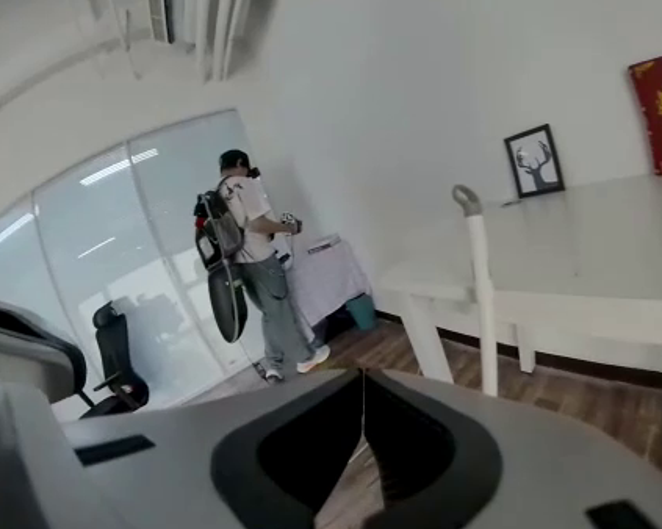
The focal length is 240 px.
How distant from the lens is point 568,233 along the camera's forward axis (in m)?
0.255

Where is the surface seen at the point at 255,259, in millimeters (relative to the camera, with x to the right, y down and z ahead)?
(-426, -30, 1334)

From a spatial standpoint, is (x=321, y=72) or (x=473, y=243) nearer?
(x=473, y=243)

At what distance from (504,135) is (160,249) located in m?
2.380

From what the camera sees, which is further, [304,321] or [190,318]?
[190,318]

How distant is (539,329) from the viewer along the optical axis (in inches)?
27.74

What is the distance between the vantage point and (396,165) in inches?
40.02

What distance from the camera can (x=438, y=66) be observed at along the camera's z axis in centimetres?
61.8

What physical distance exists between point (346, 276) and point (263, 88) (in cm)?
192.4

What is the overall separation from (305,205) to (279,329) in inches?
46.61

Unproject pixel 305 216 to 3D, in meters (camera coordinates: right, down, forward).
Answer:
(-0.239, -0.446, 2.208)

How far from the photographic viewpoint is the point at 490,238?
399 mm

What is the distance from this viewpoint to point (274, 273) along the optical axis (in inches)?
54.41

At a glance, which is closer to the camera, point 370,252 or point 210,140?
point 370,252

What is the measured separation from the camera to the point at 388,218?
48.52 inches

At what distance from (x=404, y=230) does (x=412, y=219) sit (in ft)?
0.321

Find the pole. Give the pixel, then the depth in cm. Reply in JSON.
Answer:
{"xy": [482, 307], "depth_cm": 24.4}

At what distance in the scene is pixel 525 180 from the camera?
22.01 inches
